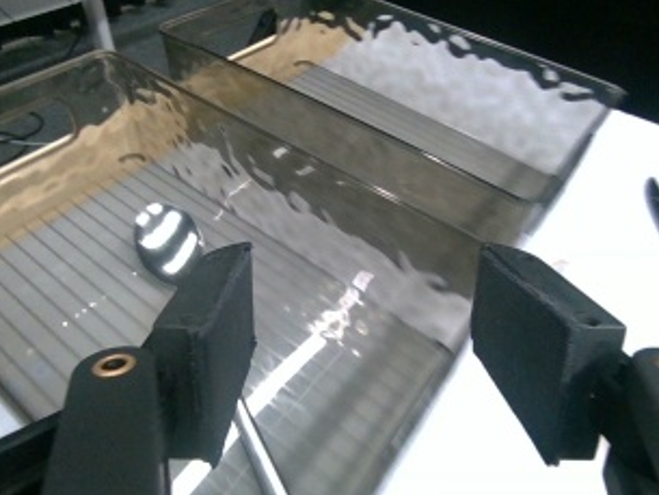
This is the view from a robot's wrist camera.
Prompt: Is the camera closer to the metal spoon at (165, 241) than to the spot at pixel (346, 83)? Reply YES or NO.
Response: YES

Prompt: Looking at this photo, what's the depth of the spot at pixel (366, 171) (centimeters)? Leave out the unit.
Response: 25.7

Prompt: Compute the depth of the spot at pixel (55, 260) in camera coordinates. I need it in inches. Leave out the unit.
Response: 10.3

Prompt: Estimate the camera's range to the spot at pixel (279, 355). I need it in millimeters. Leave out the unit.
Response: 234

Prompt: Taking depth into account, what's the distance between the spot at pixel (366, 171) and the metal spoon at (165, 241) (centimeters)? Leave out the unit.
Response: 11.9

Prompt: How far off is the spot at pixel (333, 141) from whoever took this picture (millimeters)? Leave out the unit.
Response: 260

